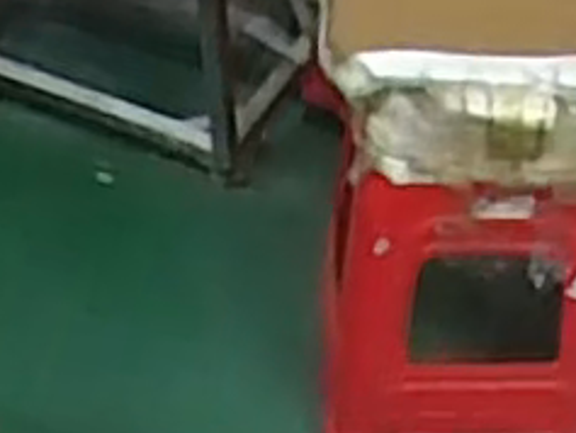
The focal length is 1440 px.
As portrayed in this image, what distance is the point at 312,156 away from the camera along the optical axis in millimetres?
1911

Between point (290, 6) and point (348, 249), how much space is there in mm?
502

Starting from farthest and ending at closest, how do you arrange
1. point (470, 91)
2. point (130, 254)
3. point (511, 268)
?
1. point (130, 254)
2. point (511, 268)
3. point (470, 91)

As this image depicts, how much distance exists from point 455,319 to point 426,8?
366mm

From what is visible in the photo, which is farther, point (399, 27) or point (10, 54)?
point (10, 54)

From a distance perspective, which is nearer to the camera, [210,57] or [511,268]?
[511,268]

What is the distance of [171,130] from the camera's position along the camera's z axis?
189.8cm

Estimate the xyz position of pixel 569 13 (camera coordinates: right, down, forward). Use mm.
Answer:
(279, -201, 1413)

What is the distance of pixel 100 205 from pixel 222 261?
18.0 cm

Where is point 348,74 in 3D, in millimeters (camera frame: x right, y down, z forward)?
(58, -134, 1359)

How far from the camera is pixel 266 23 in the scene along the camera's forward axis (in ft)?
6.363

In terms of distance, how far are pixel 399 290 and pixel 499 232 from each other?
133 mm

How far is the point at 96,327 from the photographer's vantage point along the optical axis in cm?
186.8

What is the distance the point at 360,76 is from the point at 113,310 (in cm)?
65.3

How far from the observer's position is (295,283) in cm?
188.0

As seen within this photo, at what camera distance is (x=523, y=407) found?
1666 mm

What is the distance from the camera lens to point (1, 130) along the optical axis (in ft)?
6.430

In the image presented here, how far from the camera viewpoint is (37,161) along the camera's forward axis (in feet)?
6.381

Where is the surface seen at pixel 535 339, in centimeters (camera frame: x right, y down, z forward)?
(27.8, 13.8, 160.1)

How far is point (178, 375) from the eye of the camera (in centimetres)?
184.3

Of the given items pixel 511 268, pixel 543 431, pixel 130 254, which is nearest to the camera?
pixel 511 268

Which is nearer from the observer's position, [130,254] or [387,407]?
[387,407]

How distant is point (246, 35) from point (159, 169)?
218 mm
